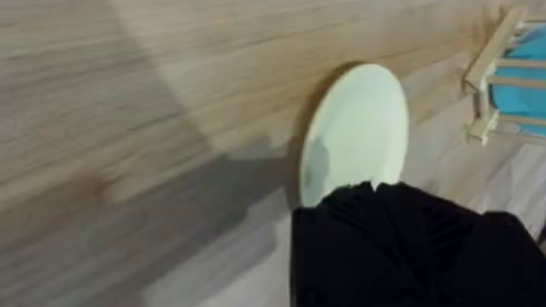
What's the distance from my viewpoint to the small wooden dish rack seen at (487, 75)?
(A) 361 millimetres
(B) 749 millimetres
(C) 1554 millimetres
(A) 361 millimetres
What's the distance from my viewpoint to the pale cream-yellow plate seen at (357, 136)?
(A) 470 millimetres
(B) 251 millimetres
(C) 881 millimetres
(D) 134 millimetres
(B) 251 millimetres
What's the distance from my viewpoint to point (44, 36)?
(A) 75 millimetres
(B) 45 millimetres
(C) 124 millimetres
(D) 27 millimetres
(C) 124 millimetres
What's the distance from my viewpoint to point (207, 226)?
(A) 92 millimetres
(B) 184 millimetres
(B) 184 millimetres
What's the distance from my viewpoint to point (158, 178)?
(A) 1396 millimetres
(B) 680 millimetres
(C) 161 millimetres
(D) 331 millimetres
(C) 161 millimetres
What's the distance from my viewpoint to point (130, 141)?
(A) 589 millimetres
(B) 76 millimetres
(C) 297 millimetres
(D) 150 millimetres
(D) 150 millimetres
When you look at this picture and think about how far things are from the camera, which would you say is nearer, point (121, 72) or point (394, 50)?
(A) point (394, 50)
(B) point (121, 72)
(B) point (121, 72)
